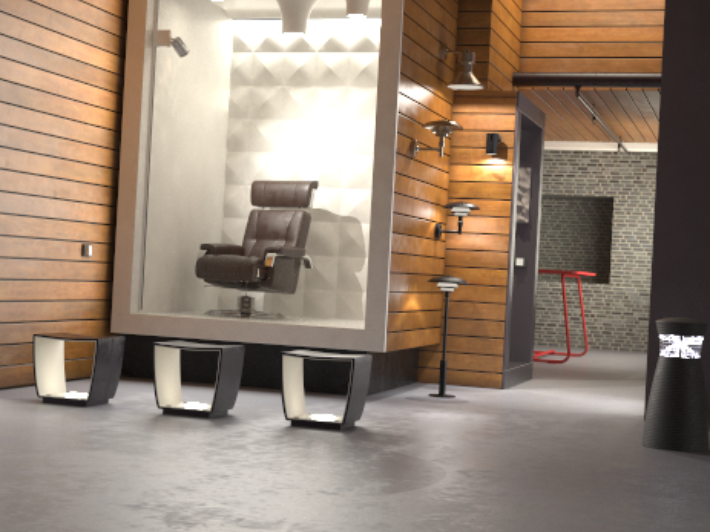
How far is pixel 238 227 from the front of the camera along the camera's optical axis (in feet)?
36.5

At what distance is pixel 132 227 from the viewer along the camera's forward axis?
31.4 ft

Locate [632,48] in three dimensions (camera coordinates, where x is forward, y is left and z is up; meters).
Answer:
(11.71, -2.37, 1.86)

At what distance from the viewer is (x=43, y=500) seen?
183 inches

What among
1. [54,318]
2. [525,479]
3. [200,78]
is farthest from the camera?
[200,78]

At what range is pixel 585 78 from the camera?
37.7 ft

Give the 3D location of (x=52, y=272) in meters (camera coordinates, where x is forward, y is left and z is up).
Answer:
(8.82, 1.98, -0.04)

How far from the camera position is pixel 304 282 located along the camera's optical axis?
1097 cm

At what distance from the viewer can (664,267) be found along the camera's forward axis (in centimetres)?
869

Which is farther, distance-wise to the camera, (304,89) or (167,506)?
(304,89)

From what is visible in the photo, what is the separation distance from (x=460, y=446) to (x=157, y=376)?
5.88 feet

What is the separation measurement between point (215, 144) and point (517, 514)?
21.3 feet

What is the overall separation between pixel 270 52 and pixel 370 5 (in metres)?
1.02

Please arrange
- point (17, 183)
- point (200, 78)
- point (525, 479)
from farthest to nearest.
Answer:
point (200, 78)
point (17, 183)
point (525, 479)

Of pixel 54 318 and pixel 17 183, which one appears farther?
pixel 54 318

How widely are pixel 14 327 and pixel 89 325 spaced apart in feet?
3.33

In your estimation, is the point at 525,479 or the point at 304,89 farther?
the point at 304,89

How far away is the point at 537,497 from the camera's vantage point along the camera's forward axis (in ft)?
17.6

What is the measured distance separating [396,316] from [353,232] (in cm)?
169

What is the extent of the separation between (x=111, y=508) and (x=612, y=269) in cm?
1415

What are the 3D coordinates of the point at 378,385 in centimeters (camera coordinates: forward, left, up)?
(959, -16, -84)

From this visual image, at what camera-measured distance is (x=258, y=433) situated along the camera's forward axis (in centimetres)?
691

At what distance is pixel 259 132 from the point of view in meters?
11.1
